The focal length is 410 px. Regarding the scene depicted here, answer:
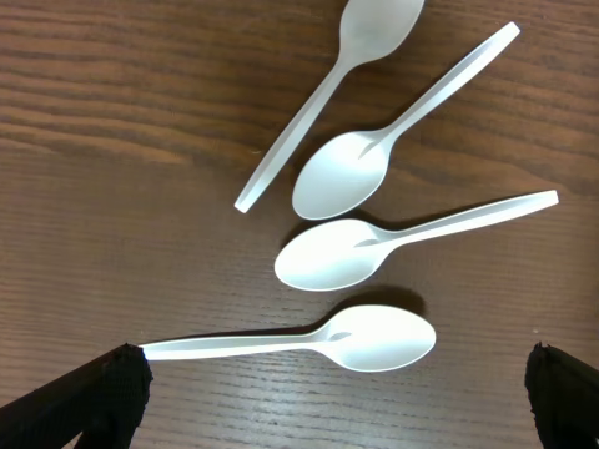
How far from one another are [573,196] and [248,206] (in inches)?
7.49

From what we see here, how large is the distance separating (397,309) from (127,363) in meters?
0.16

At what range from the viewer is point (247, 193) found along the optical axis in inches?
9.22

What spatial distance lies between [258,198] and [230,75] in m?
0.07

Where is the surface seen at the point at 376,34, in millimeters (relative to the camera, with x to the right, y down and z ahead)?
(43, -106, 222)

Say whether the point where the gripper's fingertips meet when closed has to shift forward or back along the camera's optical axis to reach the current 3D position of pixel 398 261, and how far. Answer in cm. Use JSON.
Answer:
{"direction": "forward", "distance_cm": 13.6}

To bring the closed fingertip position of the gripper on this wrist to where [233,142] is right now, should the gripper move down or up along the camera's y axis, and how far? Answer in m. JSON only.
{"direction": "up", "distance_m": 0.080}

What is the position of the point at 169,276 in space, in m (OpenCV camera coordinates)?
(-0.074, 0.030, 0.238)

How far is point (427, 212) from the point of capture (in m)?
0.23

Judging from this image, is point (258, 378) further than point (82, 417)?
Yes

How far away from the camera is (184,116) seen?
23.6 centimetres

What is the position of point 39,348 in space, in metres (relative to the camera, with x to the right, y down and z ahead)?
(-0.147, 0.071, 0.242)

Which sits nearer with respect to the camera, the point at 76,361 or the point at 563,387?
the point at 563,387

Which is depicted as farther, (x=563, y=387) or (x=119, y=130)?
(x=119, y=130)

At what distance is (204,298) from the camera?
237 millimetres

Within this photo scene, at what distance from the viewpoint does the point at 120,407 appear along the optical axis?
8.8 centimetres

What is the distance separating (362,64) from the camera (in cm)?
23.0

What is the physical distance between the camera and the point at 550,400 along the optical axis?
0.08 metres

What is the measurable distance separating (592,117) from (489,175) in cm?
7.1

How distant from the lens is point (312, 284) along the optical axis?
0.731 ft

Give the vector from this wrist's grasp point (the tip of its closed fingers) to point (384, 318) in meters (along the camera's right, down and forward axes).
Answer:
(0.040, 0.018, 0.125)

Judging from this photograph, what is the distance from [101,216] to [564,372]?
0.23 metres

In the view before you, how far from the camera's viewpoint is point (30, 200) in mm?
241

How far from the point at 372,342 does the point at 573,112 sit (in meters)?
0.18

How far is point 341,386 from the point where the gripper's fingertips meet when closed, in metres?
0.15
